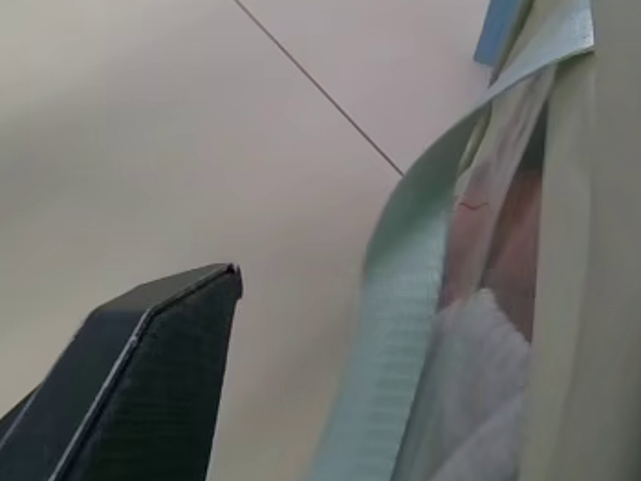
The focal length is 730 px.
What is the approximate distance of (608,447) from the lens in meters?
0.086

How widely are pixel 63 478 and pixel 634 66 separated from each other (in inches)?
4.01

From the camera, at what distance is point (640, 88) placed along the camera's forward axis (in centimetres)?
11.2

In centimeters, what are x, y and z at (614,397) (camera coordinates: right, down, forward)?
(3.8, 2.0, 8.9)

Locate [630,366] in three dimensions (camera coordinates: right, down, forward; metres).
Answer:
(0.041, 0.017, 0.091)

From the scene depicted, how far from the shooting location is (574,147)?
0.109m

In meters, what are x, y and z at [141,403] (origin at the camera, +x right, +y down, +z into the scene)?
(-0.017, 0.016, 0.072)

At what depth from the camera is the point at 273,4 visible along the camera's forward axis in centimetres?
35.6

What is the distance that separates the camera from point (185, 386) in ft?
0.271

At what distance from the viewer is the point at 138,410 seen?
0.234ft

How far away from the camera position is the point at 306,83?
326mm

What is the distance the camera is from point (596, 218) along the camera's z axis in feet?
0.329

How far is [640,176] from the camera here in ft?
0.344
